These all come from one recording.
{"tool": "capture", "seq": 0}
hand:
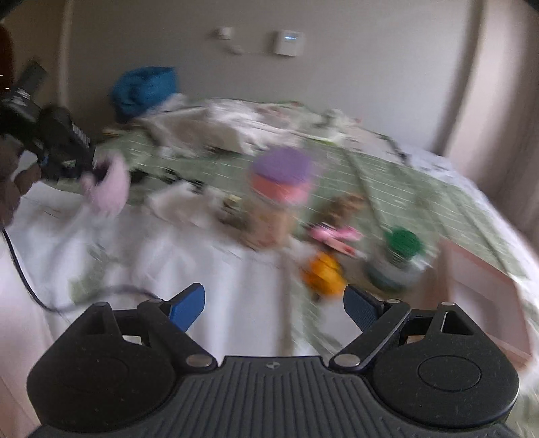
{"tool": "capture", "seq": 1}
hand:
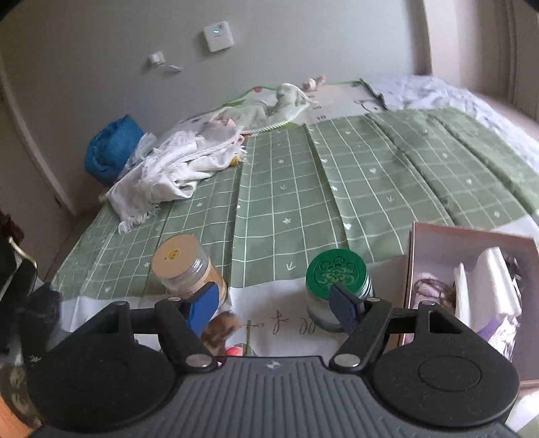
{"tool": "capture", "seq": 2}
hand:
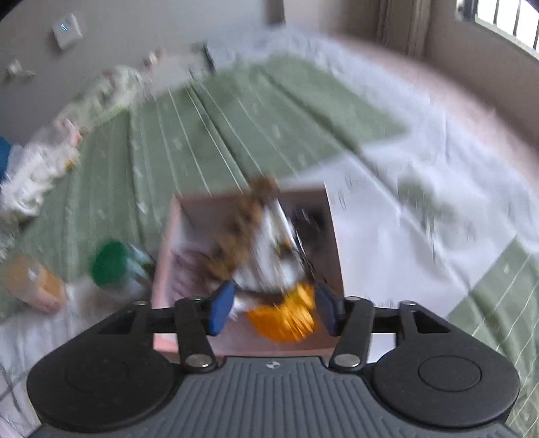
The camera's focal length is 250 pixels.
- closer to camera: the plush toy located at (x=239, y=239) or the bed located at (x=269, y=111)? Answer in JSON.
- {"estimate": "plush toy"}
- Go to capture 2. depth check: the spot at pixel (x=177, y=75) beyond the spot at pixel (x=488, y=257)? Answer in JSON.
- {"estimate": true}
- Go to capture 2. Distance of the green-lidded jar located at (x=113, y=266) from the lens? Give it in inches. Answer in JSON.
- {"estimate_in": 10.5}
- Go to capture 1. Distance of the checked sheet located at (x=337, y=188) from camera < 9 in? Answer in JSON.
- {"estimate": false}
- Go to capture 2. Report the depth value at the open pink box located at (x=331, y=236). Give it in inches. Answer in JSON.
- {"estimate_in": 11.2}
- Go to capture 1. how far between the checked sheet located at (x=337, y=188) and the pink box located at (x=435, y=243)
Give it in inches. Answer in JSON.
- {"estimate_in": 8.9}
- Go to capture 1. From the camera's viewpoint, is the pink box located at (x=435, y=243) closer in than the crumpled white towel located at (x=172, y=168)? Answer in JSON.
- {"estimate": true}
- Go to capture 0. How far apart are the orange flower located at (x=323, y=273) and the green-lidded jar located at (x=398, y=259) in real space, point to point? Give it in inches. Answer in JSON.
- {"estimate_in": 4.2}
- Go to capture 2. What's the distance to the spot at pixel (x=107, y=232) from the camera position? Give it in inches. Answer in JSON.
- {"estimate_in": 15.1}
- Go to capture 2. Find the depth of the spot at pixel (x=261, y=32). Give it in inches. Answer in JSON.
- {"estimate_in": 37.7}
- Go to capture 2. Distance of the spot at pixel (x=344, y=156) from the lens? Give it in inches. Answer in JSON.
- {"estimate_in": 16.6}
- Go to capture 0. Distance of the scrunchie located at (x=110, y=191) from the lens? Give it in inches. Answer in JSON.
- {"estimate_in": 11.3}
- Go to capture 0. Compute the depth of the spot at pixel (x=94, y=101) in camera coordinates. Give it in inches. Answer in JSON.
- {"estimate_in": 56.3}
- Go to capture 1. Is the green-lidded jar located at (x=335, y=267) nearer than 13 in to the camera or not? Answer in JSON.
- {"estimate": true}
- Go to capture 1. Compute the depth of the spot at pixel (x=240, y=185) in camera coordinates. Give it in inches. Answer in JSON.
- {"estimate_in": 21.6}
